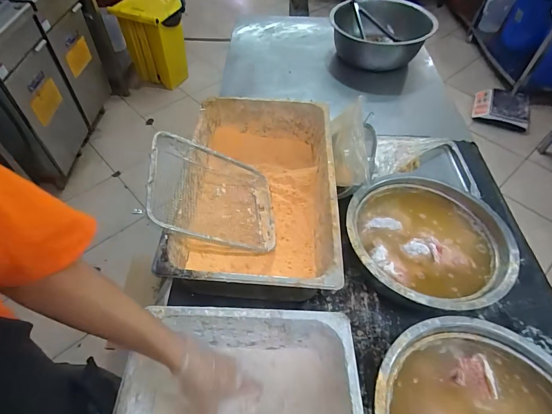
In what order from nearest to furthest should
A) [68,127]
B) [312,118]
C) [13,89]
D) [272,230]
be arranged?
[272,230] → [312,118] → [13,89] → [68,127]

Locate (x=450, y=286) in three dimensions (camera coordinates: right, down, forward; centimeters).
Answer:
(32.8, 15.0, 64.7)

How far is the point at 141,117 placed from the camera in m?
2.307

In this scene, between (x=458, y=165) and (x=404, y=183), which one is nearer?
(x=404, y=183)

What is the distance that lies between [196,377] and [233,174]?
1.706ft

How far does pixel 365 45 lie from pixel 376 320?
92.2 centimetres

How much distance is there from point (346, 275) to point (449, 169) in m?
0.457

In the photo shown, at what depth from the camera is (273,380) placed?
58.4cm

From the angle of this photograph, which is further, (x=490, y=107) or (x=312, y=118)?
(x=490, y=107)

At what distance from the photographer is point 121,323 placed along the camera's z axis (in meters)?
0.394

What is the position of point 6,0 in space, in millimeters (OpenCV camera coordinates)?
(-1185, -909, 1399)

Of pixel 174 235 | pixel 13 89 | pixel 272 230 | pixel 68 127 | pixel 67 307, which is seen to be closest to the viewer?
pixel 67 307

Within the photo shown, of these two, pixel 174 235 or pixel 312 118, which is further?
pixel 312 118

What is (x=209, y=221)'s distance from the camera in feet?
2.472

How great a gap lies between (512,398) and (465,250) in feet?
0.857

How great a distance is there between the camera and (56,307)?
1.234 ft

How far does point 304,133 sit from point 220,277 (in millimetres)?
515

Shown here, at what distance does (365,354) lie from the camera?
635mm

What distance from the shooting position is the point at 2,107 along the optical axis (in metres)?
1.266

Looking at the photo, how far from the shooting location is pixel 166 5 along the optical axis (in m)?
2.309

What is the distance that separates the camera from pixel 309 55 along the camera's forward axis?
1313 mm

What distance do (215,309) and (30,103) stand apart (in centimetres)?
157.4

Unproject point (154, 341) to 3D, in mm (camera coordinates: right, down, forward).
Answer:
(-150, 165, 401)
